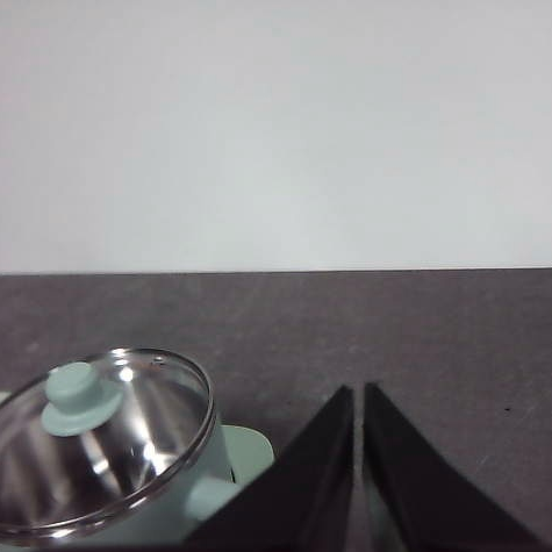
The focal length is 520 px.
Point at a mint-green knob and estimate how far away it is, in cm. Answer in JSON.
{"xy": [84, 400], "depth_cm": 32.5}
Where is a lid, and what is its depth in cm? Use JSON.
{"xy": [94, 470], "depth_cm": 37.4}
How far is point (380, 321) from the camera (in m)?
0.688
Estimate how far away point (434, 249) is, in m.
0.783
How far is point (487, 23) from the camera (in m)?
0.629
